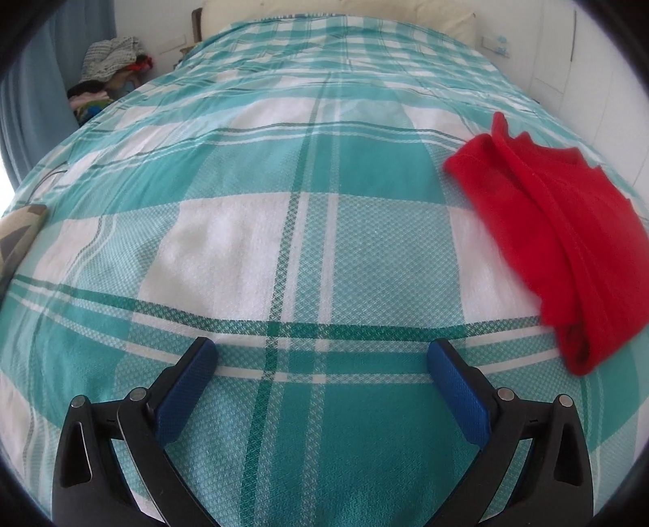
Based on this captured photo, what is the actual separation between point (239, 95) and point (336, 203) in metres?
0.274

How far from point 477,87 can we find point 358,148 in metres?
0.671

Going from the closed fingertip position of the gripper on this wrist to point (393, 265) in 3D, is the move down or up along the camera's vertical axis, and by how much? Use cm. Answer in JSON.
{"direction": "up", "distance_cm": 3.6}

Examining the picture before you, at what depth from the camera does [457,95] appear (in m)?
0.312

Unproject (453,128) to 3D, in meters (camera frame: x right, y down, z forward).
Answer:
(0.135, -0.144, 0.200)

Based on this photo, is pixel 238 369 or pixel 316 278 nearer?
pixel 238 369

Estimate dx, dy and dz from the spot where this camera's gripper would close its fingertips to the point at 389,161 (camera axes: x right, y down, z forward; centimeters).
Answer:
(4.8, -11.0, 2.9)

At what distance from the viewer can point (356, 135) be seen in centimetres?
17.8

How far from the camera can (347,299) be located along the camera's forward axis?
10.3 cm

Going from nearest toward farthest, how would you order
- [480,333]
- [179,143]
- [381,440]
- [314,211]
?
1. [381,440]
2. [480,333]
3. [314,211]
4. [179,143]

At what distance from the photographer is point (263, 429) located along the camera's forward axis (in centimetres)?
7.2

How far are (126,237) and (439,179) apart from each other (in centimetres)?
21.7

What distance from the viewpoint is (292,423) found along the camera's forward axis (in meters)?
0.074

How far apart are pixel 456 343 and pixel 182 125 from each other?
0.333 meters

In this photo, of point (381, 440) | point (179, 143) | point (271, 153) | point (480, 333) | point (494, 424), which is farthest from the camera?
point (179, 143)

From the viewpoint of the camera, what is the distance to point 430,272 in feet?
0.364

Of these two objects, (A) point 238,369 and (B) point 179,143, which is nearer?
(A) point 238,369

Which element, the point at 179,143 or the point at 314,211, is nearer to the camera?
the point at 314,211

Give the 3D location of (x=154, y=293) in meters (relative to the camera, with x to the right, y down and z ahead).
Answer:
(-0.084, 0.012, 0.105)

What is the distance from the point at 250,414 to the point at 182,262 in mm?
83

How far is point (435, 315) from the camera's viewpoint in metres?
0.098

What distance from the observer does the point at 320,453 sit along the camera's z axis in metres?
0.068

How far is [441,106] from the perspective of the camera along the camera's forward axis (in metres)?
0.247

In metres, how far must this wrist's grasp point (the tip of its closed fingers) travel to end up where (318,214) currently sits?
0.064

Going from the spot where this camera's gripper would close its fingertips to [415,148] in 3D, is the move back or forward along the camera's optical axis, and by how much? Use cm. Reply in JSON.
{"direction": "forward", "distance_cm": 4.0}

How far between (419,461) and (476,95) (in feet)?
2.135

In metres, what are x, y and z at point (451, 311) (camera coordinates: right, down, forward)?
(0.057, 0.019, 0.099)
